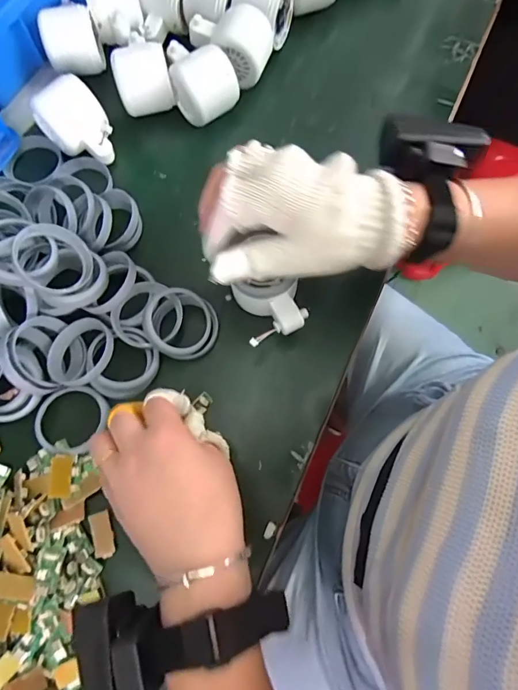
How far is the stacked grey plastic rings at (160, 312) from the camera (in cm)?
35.5
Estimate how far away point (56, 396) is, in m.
0.334
